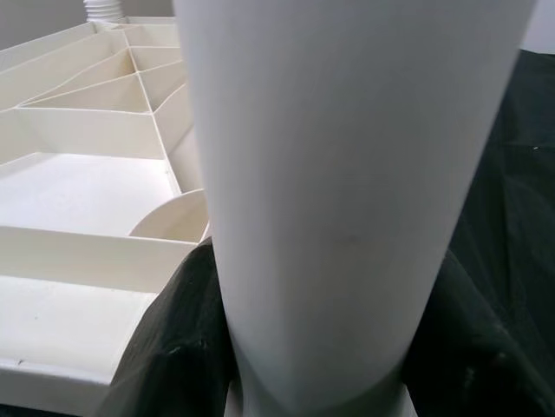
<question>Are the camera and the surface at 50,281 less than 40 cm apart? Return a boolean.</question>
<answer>True</answer>
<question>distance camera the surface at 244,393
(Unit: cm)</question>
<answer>In camera coordinates, the surface at 244,393 has a depth of 6.7 cm.</answer>
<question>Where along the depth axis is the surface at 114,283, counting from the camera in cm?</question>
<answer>The depth at the surface at 114,283 is 15.8 cm.</answer>
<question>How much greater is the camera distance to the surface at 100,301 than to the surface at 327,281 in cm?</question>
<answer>The camera's distance to the surface at 100,301 is greater than its distance to the surface at 327,281 by 10.6 cm.</answer>
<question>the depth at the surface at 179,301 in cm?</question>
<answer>The distance between the lens and the surface at 179,301 is 6.1 cm.</answer>
